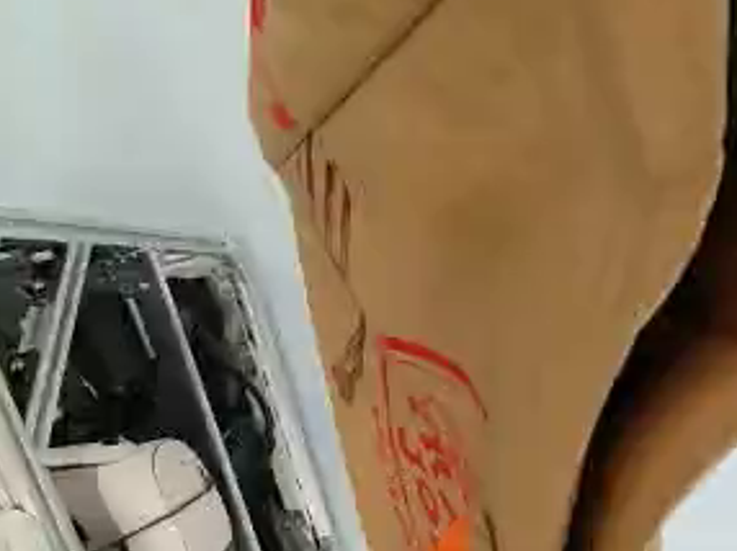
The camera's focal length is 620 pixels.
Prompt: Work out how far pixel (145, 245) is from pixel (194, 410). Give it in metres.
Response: 0.156 metres

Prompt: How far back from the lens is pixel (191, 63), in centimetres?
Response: 94.8 centimetres

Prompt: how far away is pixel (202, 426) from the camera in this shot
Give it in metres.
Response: 0.628 metres

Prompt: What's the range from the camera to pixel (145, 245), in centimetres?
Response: 63.5 centimetres

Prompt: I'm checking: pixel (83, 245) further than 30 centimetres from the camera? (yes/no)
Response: Yes

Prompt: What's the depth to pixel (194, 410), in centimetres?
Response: 62.8 centimetres

